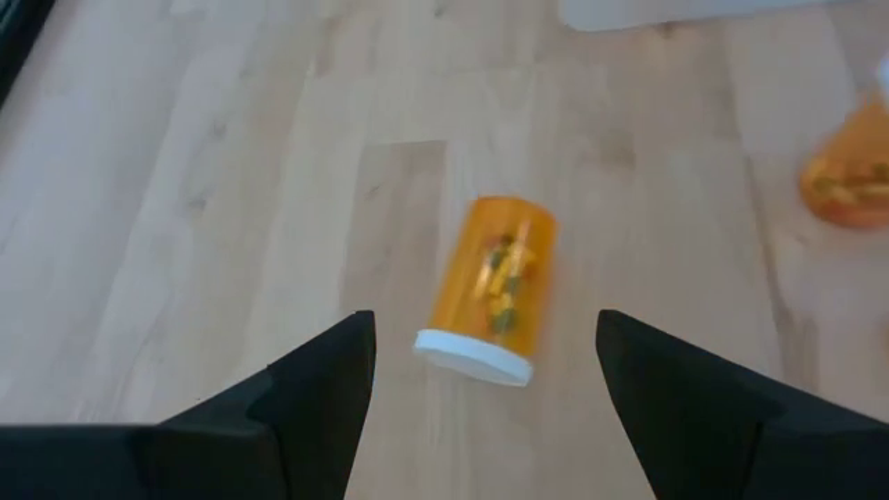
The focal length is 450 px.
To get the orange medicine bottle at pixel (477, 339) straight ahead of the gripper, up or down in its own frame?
You'd move down.
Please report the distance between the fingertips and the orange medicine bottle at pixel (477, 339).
46 mm in a straight line.
